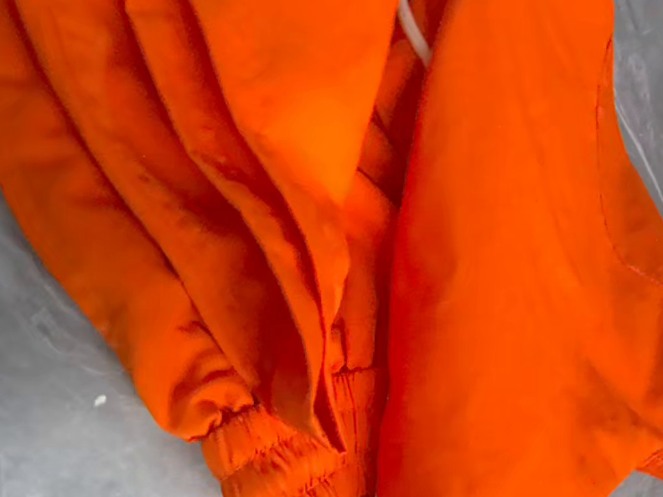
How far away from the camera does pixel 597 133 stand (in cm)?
27.8

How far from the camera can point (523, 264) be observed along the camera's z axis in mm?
225

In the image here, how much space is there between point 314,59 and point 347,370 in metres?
0.10

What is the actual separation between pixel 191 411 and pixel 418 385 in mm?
78

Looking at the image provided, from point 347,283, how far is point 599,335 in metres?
0.14

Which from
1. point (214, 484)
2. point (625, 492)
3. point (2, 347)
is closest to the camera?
point (2, 347)

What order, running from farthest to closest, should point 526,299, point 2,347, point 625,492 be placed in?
point 625,492
point 526,299
point 2,347

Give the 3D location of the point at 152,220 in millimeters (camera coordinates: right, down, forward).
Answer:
(-53, -6, 164)

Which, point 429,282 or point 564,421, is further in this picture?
point 564,421

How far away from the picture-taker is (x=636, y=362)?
276 mm

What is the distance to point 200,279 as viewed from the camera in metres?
0.17

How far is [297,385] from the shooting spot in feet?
0.54

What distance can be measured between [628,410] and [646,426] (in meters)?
0.01

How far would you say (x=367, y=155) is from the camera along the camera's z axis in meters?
0.23

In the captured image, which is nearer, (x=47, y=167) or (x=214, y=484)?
(x=47, y=167)

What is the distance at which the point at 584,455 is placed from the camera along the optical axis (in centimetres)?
22.7

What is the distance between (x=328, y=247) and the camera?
169 mm

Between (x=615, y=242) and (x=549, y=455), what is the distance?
124 millimetres

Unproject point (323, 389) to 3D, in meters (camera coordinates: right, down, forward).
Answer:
(-0.003, 0.042, 0.170)

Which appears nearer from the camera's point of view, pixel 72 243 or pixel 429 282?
pixel 72 243

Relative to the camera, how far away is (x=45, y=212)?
16.1 cm

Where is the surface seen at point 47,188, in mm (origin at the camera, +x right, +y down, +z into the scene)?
(-82, -15, 162)

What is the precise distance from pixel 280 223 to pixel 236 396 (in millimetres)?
54
